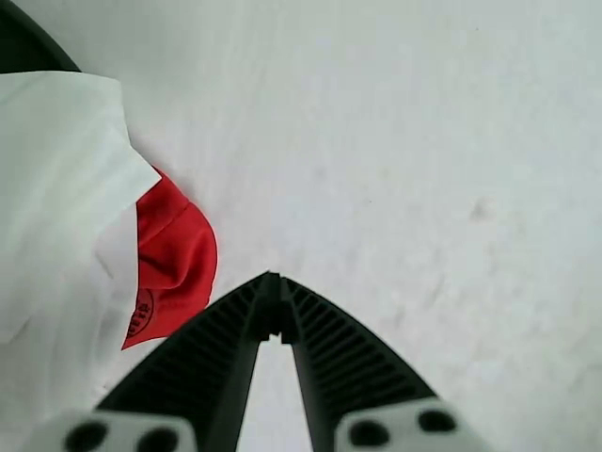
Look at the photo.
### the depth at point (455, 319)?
9 in.

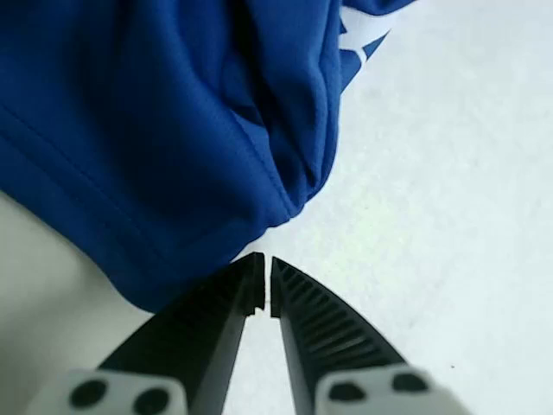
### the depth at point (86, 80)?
4 in.

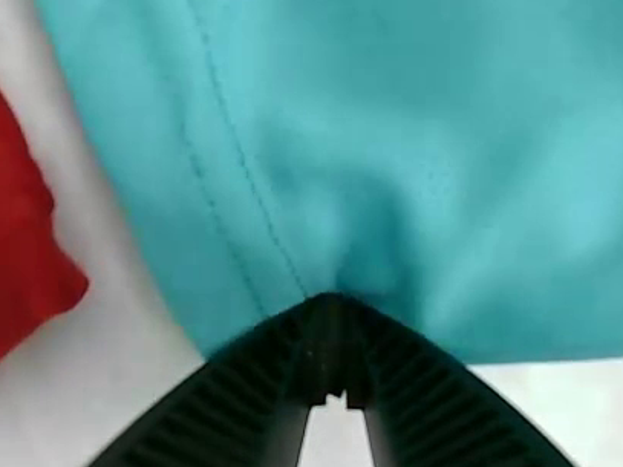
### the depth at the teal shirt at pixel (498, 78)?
4 in.

